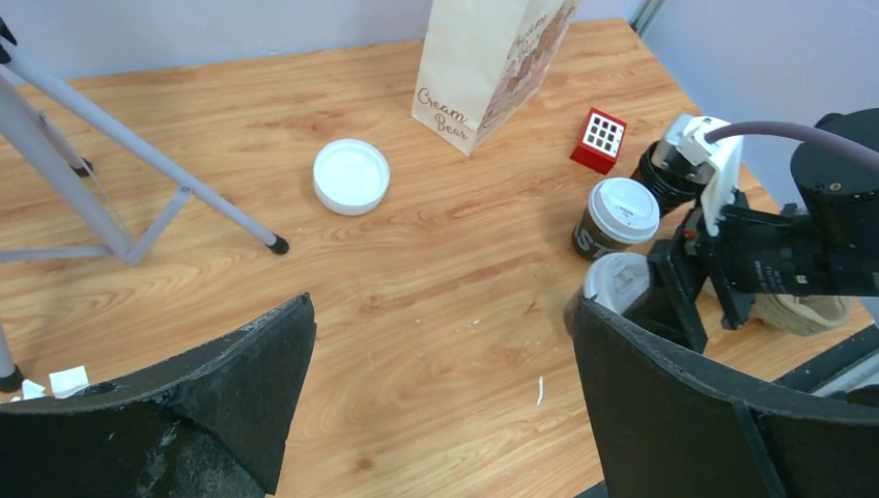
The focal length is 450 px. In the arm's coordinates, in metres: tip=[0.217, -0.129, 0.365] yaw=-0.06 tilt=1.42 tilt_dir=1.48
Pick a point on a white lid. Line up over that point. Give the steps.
White lid: pixel (352, 171)
Going straight down, the gripper lands at: (382, 444)
Gap right in the picture ≈ -0.063 m
Gap up in the picture ≈ 0.308 m
Picture right, in the arm's axes = (cos(yaw), sin(yaw)) = (cos(-0.06), sin(-0.06)) = (0.998, -0.060)
Picture up, in the arm's axes = (-sin(yaw), cos(yaw)) = (0.060, 0.998)
Move = gap right × picture right + gap up × picture up = -0.063 × (0.998, -0.060) + 0.308 × (0.060, 0.998) = (-0.044, 0.311) m
Goal = tip + move = (0.217, -0.129) + (-0.044, 0.311) = (0.173, 0.182) m
Distance to move = √((-0.044)² + 0.311²) = 0.314 m
Lined up before the move (within 0.02 m)? 0.314 ≥ 0.02, so no
